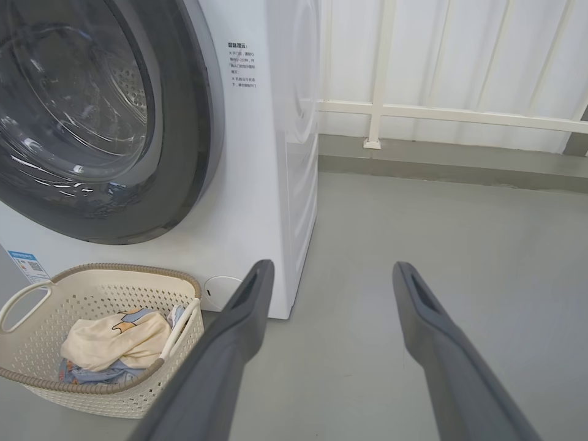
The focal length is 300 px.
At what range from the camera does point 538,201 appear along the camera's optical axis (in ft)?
3.19

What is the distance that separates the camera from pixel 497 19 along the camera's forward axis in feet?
2.97

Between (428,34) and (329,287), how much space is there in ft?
3.07

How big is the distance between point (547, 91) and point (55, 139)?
1413 mm

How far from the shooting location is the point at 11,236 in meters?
0.59

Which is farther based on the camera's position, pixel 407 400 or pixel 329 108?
pixel 329 108

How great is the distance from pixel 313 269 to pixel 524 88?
1.01m

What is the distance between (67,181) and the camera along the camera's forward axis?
47.6 centimetres

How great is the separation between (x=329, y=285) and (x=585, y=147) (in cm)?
125.0

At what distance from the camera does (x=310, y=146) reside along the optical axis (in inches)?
25.69

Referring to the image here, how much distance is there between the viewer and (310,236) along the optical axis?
809 millimetres

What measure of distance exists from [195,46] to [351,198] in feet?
2.52

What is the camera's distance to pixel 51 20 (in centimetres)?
39.1

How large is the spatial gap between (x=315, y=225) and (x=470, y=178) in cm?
67.0

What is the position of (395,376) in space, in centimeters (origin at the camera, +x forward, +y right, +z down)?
(50.3, 17.3, 26.7)

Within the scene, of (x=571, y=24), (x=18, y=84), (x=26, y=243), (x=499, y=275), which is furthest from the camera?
(x=571, y=24)

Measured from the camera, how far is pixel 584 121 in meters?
0.98

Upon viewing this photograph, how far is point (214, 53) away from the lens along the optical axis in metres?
0.34

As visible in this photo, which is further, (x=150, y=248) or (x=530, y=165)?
(x=530, y=165)

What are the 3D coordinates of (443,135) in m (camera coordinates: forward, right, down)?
(1.228, 0.633, -0.362)

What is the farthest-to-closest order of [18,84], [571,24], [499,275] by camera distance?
1. [571,24]
2. [499,275]
3. [18,84]

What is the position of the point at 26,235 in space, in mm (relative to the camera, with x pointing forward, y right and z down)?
(582, -489, 27)

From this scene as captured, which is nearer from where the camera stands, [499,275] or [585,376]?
[585,376]
